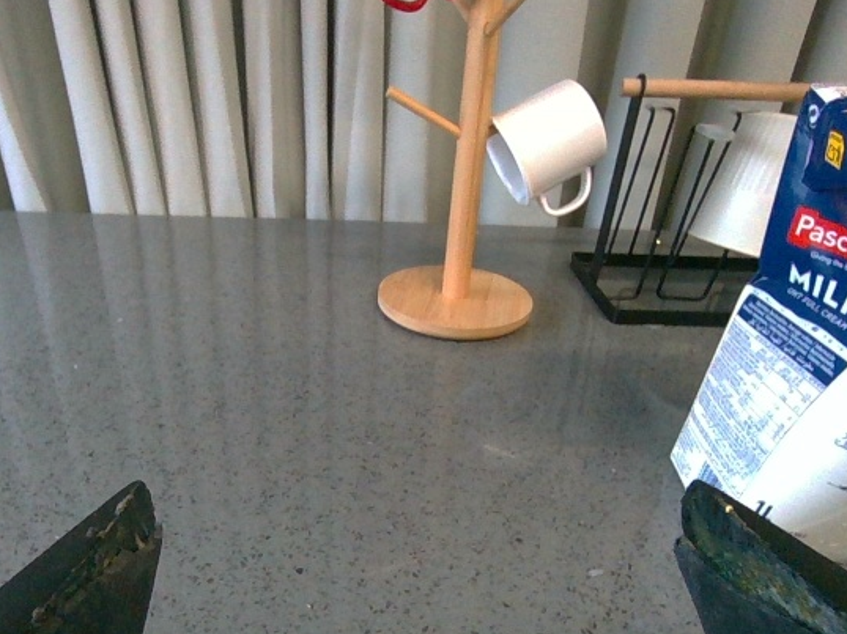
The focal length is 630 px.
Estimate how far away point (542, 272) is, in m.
0.617
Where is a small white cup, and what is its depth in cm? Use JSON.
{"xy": [548, 140], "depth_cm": 43.7}
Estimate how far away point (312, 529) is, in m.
0.303
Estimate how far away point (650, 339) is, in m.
0.493
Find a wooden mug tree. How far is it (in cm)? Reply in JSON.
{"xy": [451, 301], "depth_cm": 50.9}
